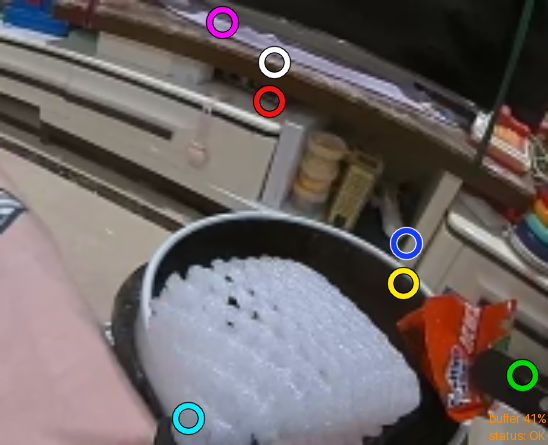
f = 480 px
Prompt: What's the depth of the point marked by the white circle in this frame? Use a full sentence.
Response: From the look of it, the point marked by the white circle is 1.015 m from the camera.

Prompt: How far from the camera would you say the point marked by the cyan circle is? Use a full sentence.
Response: Looking through the camera, the point marked by the cyan circle is about 0.091 m away.

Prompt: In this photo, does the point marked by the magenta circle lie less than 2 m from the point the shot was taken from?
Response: yep

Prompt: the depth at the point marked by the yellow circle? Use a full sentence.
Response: Along the camera's viewing axis, the point marked by the yellow circle is 0.329 m out.

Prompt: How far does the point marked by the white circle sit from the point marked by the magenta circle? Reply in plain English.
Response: Straight-line distance, the point marked by the magenta circle to the point marked by the white circle: 0.228 m.

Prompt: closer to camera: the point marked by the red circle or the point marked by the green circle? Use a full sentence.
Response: Between the point marked by the green circle and the point marked by the red circle, the nearer to the camera turns out to be the point marked by the green circle.

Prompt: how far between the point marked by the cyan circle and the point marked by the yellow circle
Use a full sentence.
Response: The straight-line distance between the point marked by the cyan circle and the point marked by the yellow circle is 0.262 m.

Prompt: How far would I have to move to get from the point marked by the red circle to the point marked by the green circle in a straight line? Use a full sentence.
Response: In the real scene, the point marked by the red circle and the point marked by the green circle are separated by 1.055 m, point to point.

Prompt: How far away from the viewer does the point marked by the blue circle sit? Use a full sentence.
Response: The point marked by the blue circle sits 1.112 m from the camera.

